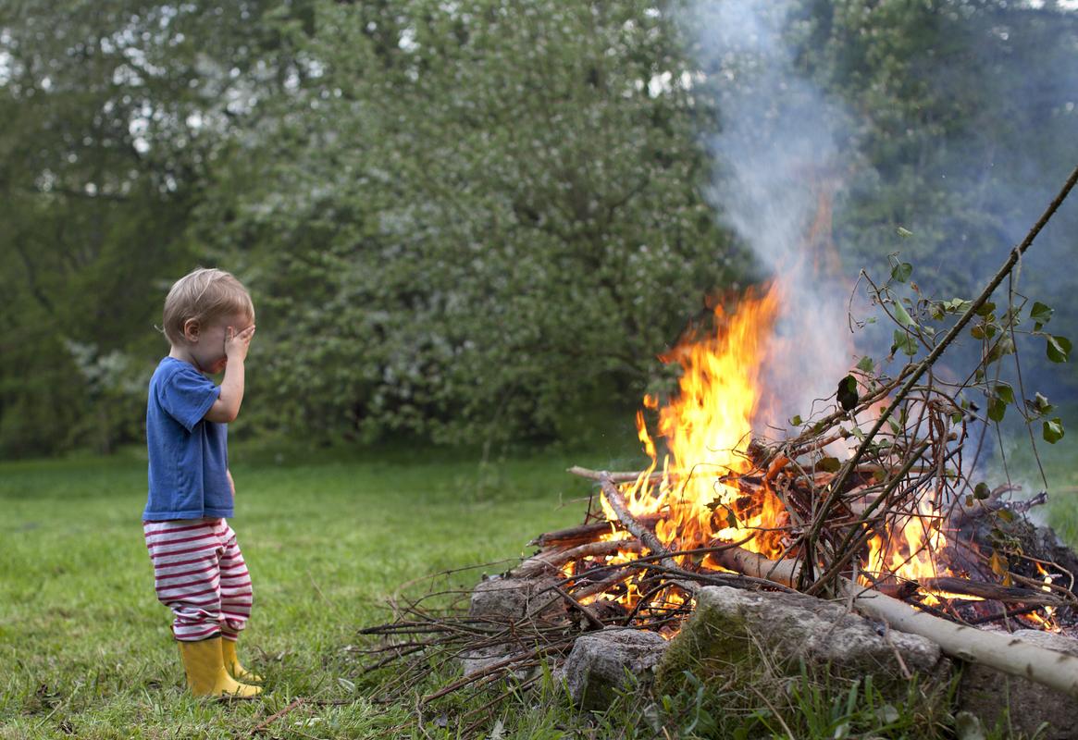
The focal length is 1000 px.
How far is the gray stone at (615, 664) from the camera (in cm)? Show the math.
Edge pixels: (573, 702), (655, 632)
Real size ≈ 30.7 cm
Size in pixels = √((655 - 573)² + (702 - 632)²) = 108 px
Depth = focal length · real size / size in pixels = 1000 · 30.7 / 108 = 284.3 cm
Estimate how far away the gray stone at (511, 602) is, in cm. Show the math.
Edge pixels: (469, 600), (563, 601)
Real size ≈ 33.8 cm
Size in pixels = √((563 - 469)² + (601 - 600)²) = 94 px
Depth = focal length · real size / size in pixels = 1000 · 33.8 / 94 = 359.6 cm
